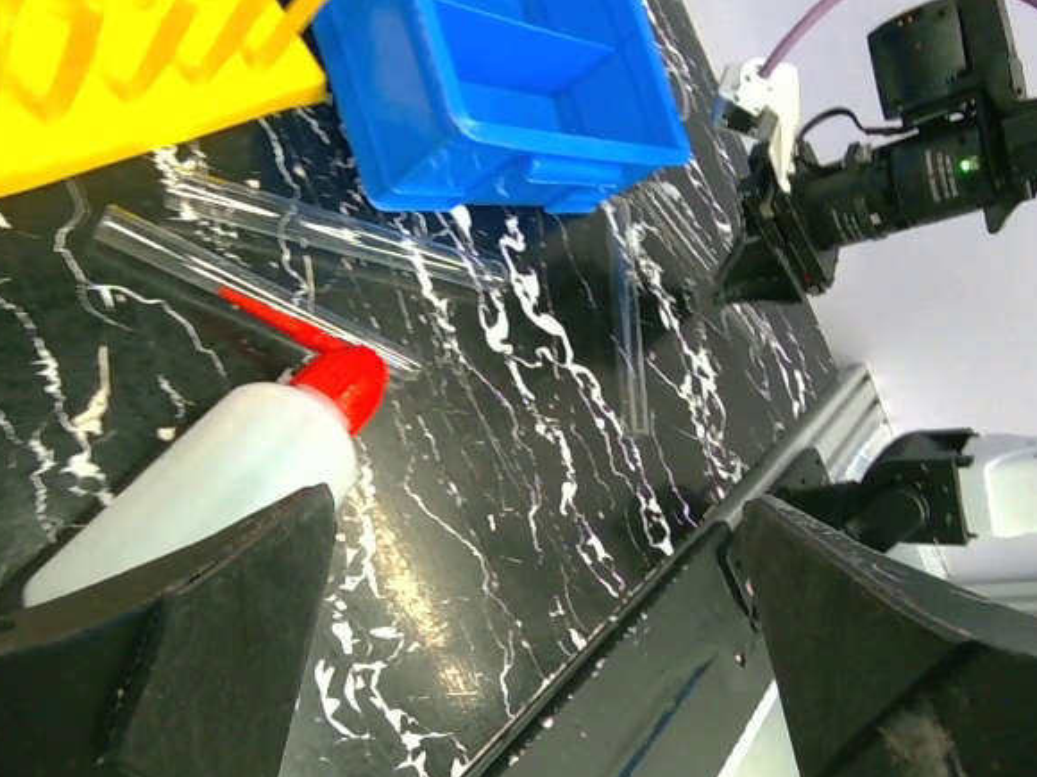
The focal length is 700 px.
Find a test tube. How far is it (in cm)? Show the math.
Position in the image: (124, 233)
Endpoints: (100, 220), (419, 373)
Apparent size = √((419 - 100)² + (373 - 220)²) = 354 px
True size ≈ 14.8 cm
Depth = focal length · true size / apparent size = 700 · 14.8 / 354 = 29.3 cm
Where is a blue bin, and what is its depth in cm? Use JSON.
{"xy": [521, 95], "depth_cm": 46.4}
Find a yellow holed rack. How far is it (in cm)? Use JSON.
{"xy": [111, 63], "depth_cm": 27.3}
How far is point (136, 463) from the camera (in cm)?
26.0
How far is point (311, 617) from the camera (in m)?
0.14
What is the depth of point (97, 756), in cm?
7.0
